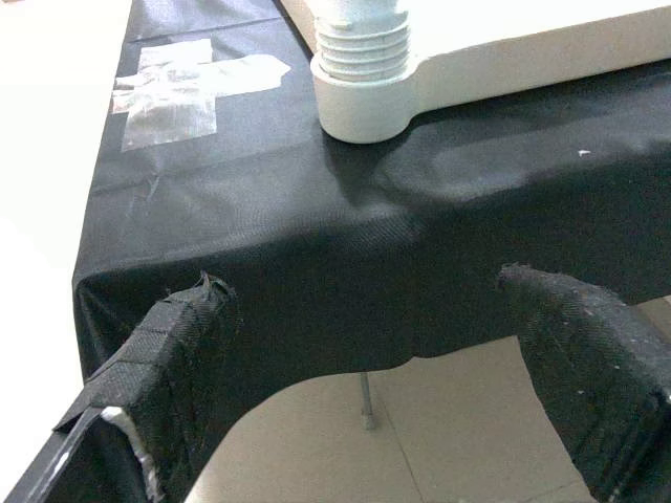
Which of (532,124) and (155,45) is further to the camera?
(155,45)

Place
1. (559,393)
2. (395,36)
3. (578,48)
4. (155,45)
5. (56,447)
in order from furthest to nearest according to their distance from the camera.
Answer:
1. (155,45)
2. (578,48)
3. (395,36)
4. (559,393)
5. (56,447)

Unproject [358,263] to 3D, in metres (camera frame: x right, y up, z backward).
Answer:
(0.009, -0.004, -0.233)

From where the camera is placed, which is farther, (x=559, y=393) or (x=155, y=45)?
(x=155, y=45)

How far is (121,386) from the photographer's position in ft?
0.21

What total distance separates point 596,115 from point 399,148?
12.6 centimetres

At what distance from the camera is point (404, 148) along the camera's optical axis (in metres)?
0.26

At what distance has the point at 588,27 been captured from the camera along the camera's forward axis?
26.8 cm

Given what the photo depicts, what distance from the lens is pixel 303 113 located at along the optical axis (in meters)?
0.30

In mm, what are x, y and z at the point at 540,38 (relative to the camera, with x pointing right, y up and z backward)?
(123, 136, -264)

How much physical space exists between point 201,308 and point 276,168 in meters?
0.18

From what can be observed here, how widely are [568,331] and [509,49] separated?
9.56 inches

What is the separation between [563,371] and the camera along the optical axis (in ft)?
0.26

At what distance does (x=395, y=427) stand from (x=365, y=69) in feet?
2.42

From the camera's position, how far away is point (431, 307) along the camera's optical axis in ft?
0.85

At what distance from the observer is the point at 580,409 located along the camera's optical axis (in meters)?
0.07

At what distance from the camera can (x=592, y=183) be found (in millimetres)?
237

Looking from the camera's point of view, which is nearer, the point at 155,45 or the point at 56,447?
the point at 56,447

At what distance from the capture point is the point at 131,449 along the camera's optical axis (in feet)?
0.21

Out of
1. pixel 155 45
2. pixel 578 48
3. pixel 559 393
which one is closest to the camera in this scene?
pixel 559 393

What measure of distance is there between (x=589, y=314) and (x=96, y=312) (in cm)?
21.5

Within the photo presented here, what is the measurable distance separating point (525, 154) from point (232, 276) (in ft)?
0.59

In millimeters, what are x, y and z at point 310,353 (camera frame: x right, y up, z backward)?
(-18, -59, -259)
